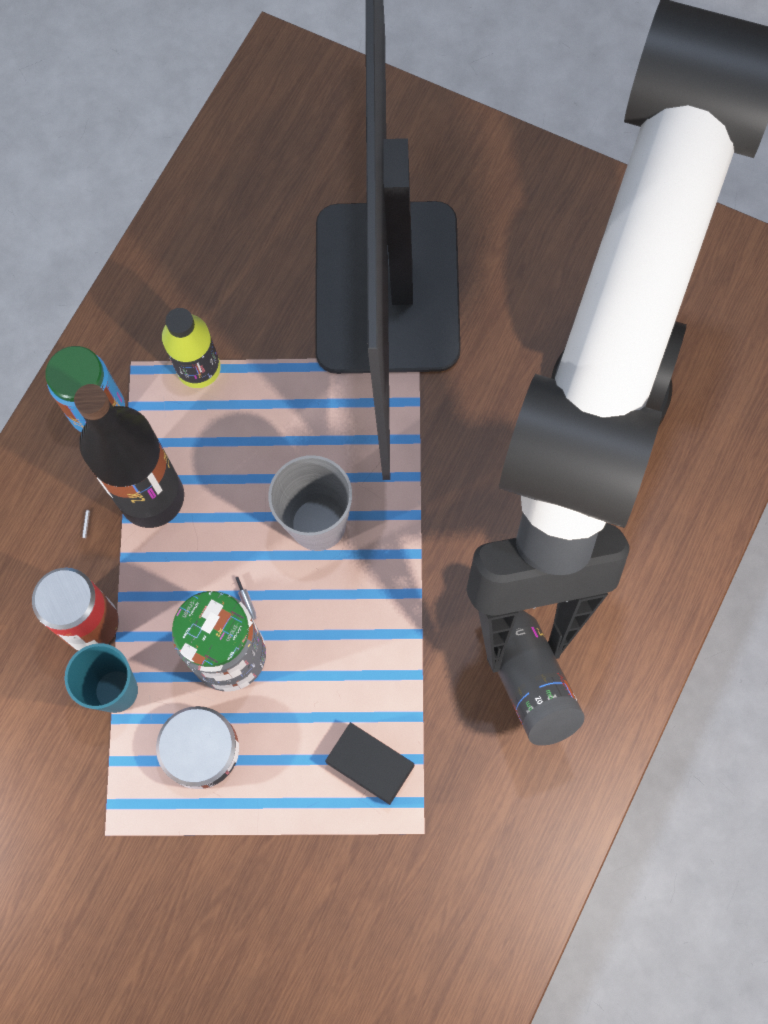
**Between the can at column 197, row 747 and the bottle at column 128, row 460, how far is it? No need to be exact.**
Somewhere around 1 ft.

**Depth to the cup at column 101, row 679, please. No need to be exact.**
I'd estimate 5 ft.

**Give the depth of the spot at pixel column 630, row 411 relative to the camera. No need to be exact.**
I'd say 4 ft.

**What's the as-the-crow-flies distance from the spot at pixel column 731, row 968 to the cup at column 101, row 679? No need to be exact.**
approx 3 ft

